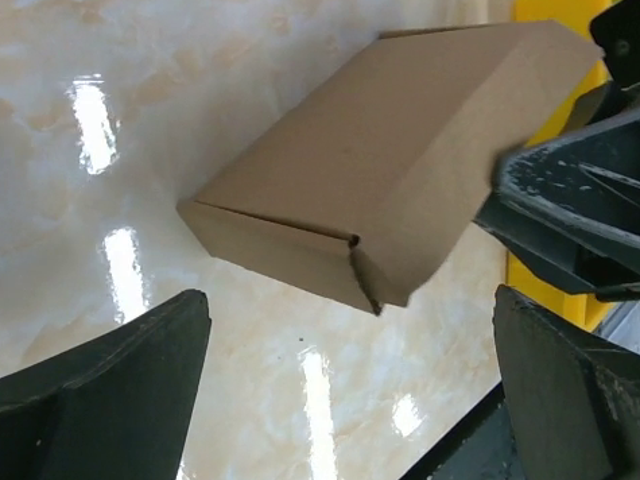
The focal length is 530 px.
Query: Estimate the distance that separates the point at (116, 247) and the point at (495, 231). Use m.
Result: Around 0.13 m
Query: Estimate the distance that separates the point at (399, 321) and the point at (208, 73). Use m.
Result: Around 0.18 m
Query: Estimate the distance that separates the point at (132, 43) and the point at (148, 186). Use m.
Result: Around 0.05 m
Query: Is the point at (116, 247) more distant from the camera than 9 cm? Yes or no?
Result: Yes
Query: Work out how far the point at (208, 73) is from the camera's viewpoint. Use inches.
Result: Around 7 in
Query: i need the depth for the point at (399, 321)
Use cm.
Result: Around 31 cm
